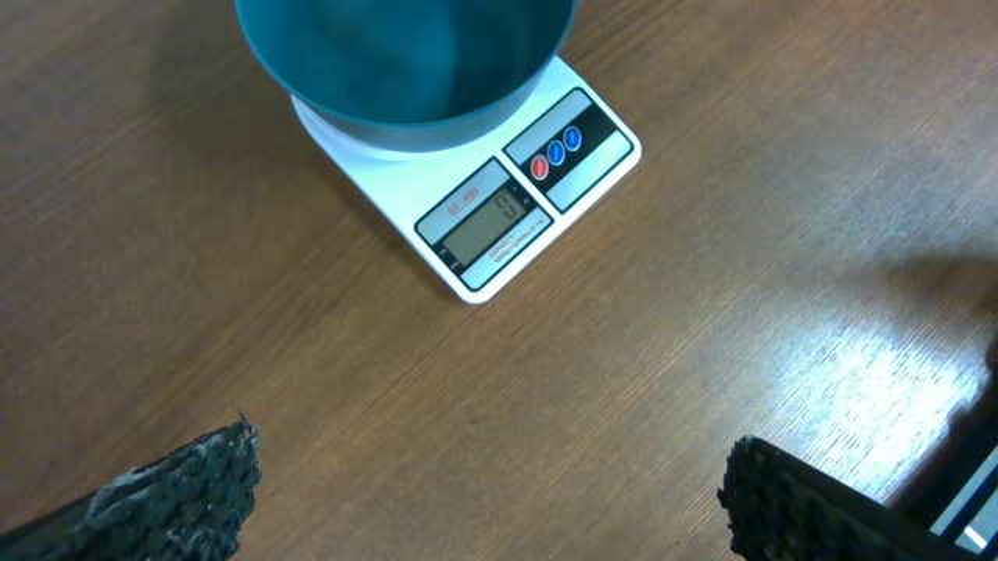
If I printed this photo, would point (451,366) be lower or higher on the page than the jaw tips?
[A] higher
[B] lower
[A] higher

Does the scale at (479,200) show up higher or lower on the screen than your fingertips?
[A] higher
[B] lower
[A] higher

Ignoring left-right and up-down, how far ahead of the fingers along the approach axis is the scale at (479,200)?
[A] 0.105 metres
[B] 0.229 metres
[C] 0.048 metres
[B] 0.229 metres

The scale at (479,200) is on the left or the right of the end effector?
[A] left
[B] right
[A] left

